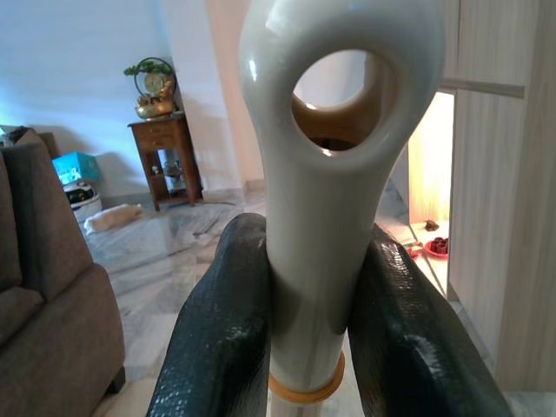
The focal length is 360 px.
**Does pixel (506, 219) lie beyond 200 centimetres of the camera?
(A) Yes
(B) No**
(B) No

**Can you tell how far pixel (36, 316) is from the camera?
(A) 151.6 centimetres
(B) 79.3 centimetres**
(B) 79.3 centimetres

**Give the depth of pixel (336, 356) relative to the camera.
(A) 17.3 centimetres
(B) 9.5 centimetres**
(B) 9.5 centimetres

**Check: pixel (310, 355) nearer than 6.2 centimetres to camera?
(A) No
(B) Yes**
(A) No

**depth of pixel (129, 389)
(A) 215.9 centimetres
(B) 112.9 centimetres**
(B) 112.9 centimetres

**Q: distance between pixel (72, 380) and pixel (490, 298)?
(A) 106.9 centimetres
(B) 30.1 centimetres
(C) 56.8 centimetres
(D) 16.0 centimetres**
(A) 106.9 centimetres

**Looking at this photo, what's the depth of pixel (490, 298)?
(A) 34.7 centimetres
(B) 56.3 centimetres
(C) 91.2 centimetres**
(C) 91.2 centimetres

